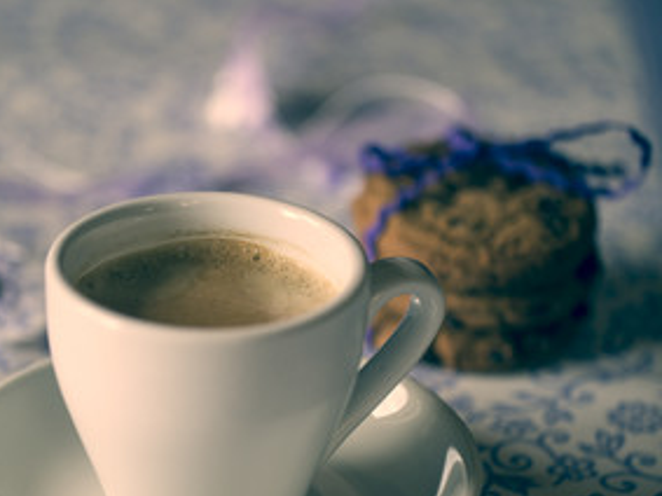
Query: I need the width of the white coffee cup at pixel (223, 389).
Result: Just about 7.3 cm.
Query: Find the distance between the white coffee cup at pixel (223, 389) and the camera.
Result: That's 38.7 cm.
